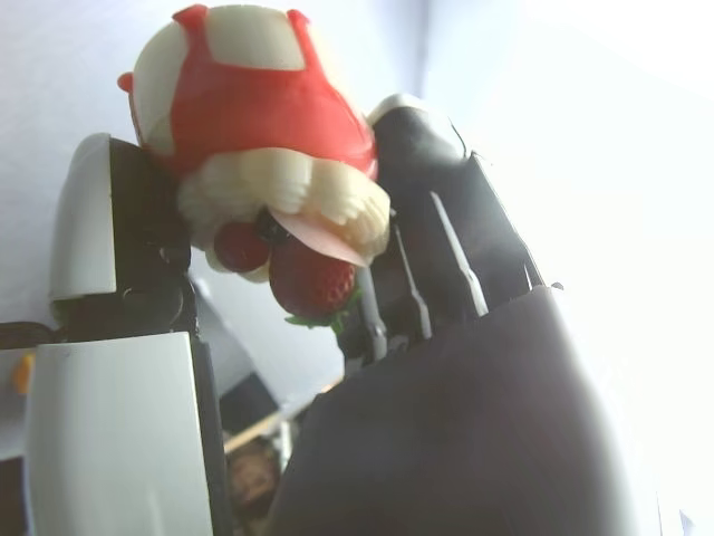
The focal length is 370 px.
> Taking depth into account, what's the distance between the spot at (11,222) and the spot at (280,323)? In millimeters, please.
Roughly 153 millimeters
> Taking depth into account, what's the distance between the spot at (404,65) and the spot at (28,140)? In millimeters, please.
Roughly 264 millimeters
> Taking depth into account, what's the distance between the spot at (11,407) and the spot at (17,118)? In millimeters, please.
Roughly 309 millimeters
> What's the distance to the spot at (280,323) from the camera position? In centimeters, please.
Roughly 23.1 centimeters
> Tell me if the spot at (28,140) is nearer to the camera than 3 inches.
No
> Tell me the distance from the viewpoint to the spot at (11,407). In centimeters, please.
Roughly 32.7 centimeters
